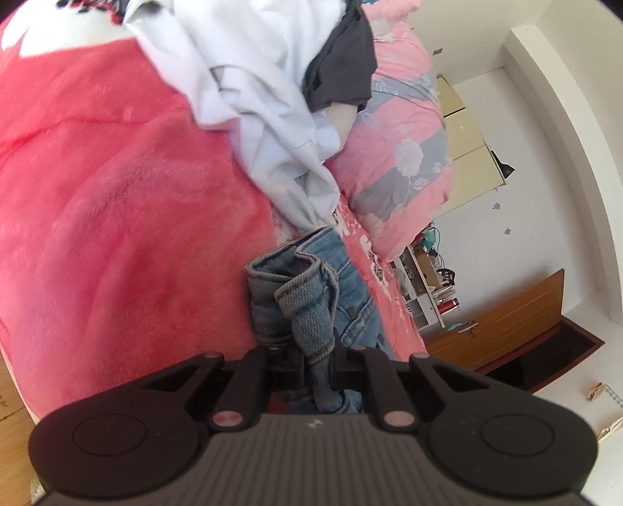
Which is at less depth: the point at (x=379, y=92) or the point at (x=554, y=274)?
=> The point at (x=379, y=92)
Camera-wise, the point at (x=76, y=325) or the point at (x=532, y=93), which is closer?
=> The point at (x=76, y=325)
How much depth separates the point at (x=363, y=257) from the point at (x=475, y=228), in feet?
=> 5.8 ft
Tell me the distance between the camera and the point at (x=514, y=107). Measure in feet.
=> 7.1 ft
The point at (x=554, y=274) and the point at (x=475, y=228): distance, in feet?
=> 3.1 ft
